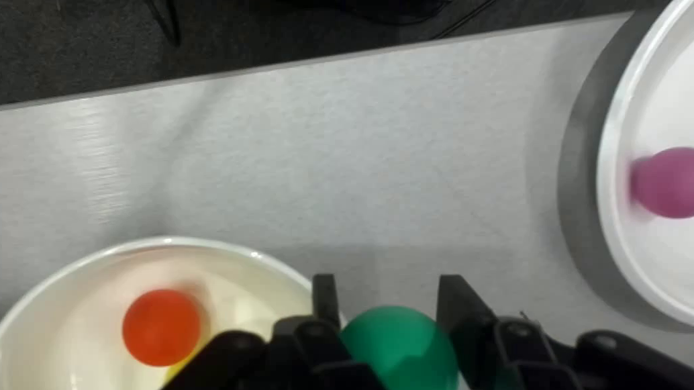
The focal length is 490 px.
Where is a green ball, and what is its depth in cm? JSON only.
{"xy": [394, 339], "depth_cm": 15.2}
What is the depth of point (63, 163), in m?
0.262
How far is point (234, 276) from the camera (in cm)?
26.8
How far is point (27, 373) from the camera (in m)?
0.243
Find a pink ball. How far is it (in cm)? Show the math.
Location: (675, 176)
Edge pixels: (676, 148), (676, 218)
Span in pixels = 218 − 148 = 70 px
Physical span ≈ 3.8 cm
Depth = focal length × physical span ÷ span in pixels = 490 × 3.8 ÷ 70 = 26.6 cm
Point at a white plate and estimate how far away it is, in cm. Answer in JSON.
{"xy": [666, 105], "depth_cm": 28.4}
